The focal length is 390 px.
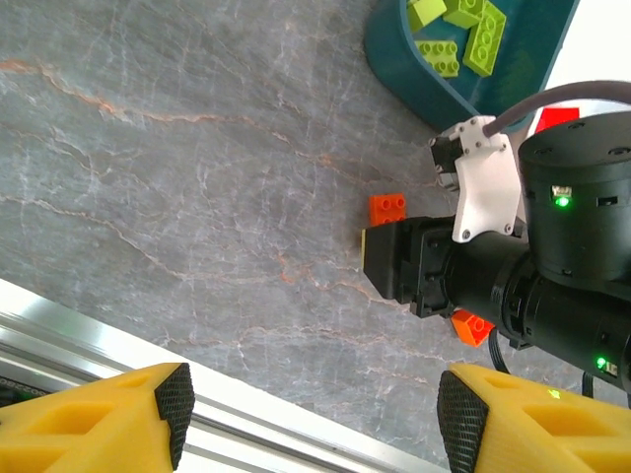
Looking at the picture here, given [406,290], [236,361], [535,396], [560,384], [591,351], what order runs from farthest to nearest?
[560,384] → [236,361] → [406,290] → [591,351] → [535,396]

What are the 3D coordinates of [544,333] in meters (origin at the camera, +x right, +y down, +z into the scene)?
(0.121, 0.050, 0.198)

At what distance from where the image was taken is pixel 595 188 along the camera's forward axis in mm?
145

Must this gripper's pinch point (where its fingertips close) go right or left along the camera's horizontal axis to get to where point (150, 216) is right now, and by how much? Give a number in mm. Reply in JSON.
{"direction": "left", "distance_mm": 110}

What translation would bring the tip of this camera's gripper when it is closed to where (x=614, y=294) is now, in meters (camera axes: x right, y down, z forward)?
(0.127, -0.011, 0.069)

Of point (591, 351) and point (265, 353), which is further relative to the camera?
point (265, 353)

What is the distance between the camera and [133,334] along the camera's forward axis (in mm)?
260

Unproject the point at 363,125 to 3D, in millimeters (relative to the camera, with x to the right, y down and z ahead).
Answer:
(45, -96, 334)

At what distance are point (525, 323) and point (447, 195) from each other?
0.640ft

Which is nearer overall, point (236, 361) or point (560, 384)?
point (236, 361)

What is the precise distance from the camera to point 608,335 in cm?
17.1

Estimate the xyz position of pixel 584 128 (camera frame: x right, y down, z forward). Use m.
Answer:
(0.120, -0.048, 0.168)

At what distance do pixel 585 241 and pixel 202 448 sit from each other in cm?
27.9

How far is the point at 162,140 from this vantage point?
0.861 ft

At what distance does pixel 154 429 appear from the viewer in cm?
7.3

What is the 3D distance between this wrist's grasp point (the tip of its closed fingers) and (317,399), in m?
0.255

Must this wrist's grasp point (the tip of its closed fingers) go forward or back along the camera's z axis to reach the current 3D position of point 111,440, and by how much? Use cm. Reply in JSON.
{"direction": "back", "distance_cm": 3.6}

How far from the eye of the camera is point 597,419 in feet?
0.211

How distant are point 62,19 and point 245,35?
0.381ft

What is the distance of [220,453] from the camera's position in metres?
0.292

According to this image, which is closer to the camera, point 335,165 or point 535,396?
point 535,396

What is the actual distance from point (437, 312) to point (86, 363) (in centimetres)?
23.2

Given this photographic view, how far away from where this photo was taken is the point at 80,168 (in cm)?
24.2

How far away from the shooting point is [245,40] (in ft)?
0.933

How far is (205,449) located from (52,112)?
0.831 feet

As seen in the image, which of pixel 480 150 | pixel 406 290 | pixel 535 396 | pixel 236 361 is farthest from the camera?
pixel 236 361

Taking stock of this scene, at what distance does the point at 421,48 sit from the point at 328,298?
9.17 inches
